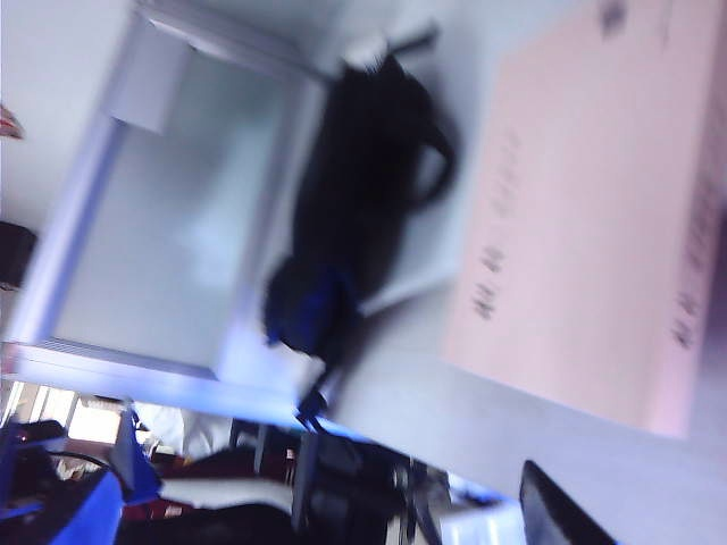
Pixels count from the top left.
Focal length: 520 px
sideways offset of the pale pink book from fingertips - 10 centimetres to the right.
